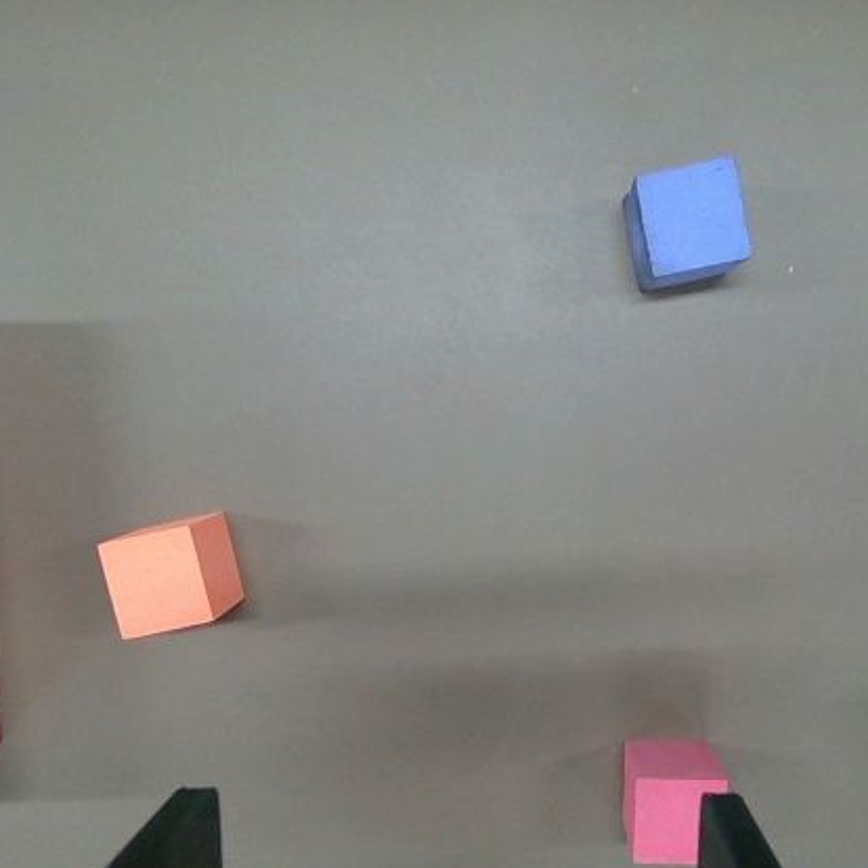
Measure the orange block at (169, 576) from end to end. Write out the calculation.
True size ≈ 7.9 cm
Opposite edges: (109, 591), (236, 561)
Apparent size = √((236 − 109)² + (591 − 561)²) = 130 px
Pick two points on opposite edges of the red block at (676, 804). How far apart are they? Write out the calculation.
True size ≈ 7.8 cm
Opposite edges: (676, 741), (676, 862)
Apparent size = 862 − 741 = 121 px
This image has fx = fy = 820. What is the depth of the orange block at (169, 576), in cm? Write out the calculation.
Distance = focal length × true size / apparent size = 820 × 7.9 / 130 = 49.8 cm
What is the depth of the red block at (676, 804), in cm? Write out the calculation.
Distance = focal length × true size / apparent size = 820 × 7.8 / 121 = 52.9 cm
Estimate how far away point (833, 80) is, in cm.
51.3
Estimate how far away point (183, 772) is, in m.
0.58
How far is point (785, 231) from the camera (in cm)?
52.5
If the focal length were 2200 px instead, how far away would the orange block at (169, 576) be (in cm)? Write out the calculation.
Distance = focal length × true size / apparent size = 2200 × 7.9 / 130 = 133.7 cm
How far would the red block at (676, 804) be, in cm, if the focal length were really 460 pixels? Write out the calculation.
Distance = focal length × true size / apparent size = 460 × 7.8 / 121 = 29.7 cm
